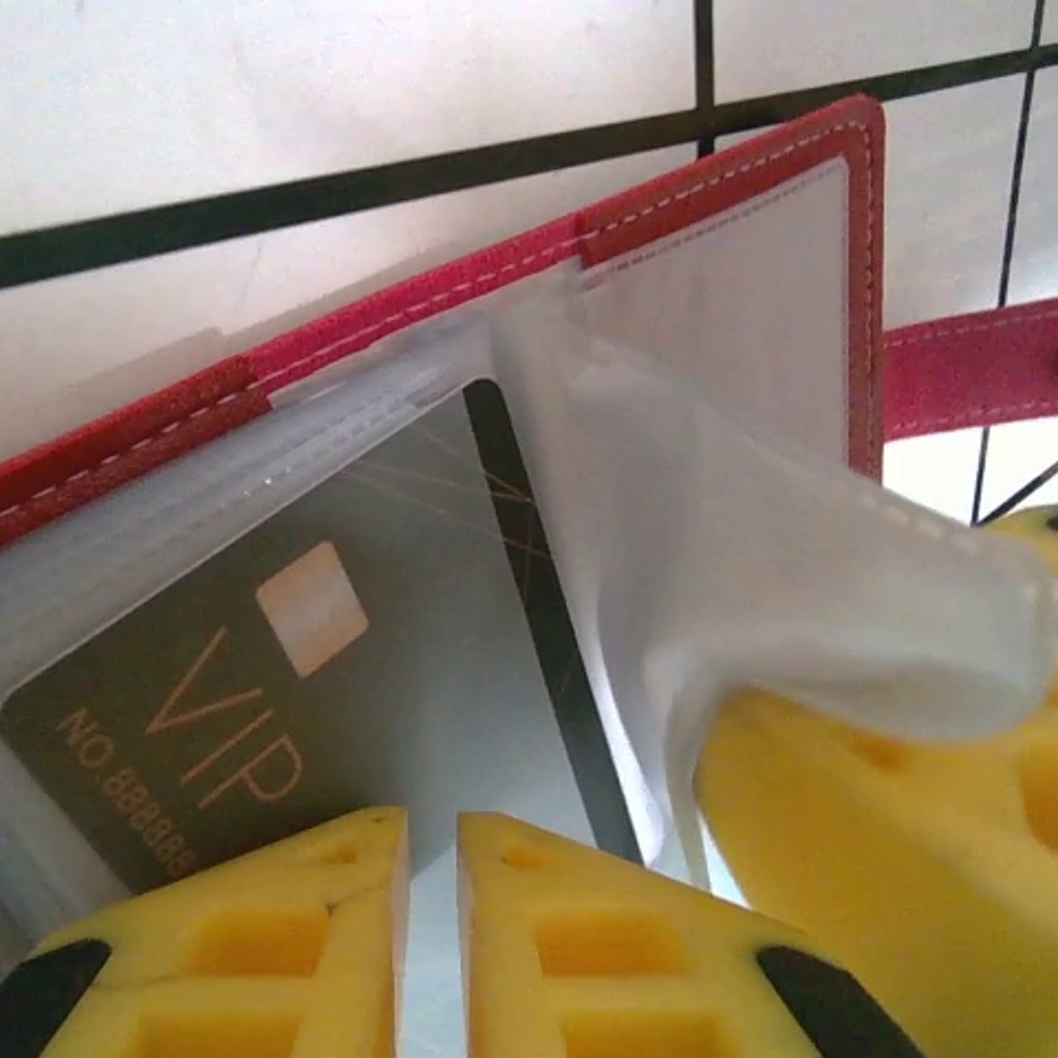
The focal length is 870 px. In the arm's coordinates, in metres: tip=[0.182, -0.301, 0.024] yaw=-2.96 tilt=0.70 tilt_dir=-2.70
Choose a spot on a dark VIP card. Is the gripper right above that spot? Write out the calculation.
Dark VIP card: at (318, 686)
Going straight down, the gripper lands at: (387, 814)
Offset right in the image ≈ -0.008 m
Offset up in the image ≈ 0.019 m
Image right, in the arm's axes = (cos(yaw), sin(yaw)) = (cos(-2.96), sin(-2.96)) = (-0.984, -0.181)
Image up, in the arm's axes = (-sin(yaw), cos(yaw)) = (0.181, -0.984)
Move = offset right × image right + offset up × image up = -0.008 × (-0.984, -0.181) + 0.019 × (0.181, -0.984) = (0.011, -0.017) m
Target = tip + move = (0.182, -0.301) + (0.011, -0.017) = (0.193, -0.318) m
Length of the move = √(0.011² + (-0.017)²) = 0.02025 m
Lined up (within 0.02 m)? 0.02025 ≥ 0.02, so no
